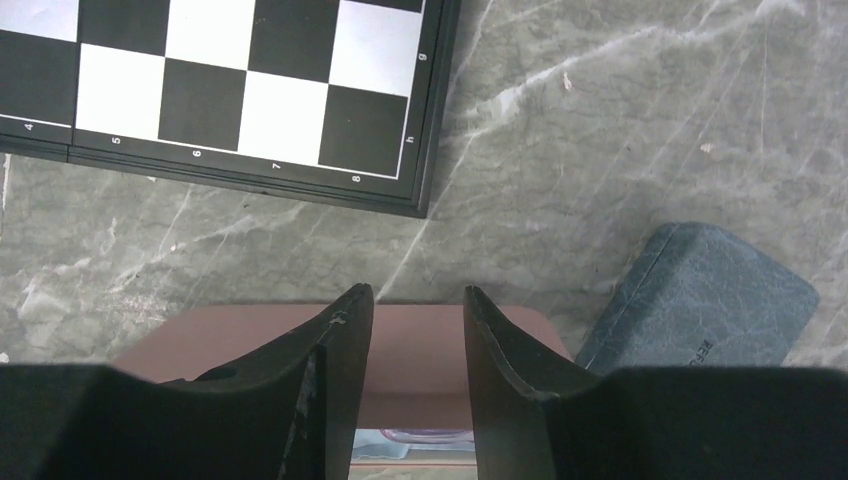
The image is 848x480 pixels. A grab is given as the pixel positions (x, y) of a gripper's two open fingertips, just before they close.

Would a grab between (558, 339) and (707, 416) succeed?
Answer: No

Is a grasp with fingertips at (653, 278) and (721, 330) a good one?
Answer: No

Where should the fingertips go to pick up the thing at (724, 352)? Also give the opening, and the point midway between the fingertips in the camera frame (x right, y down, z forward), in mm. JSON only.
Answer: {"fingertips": [[608, 266], [746, 365]], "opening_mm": 89, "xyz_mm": [122, 39, 213]}

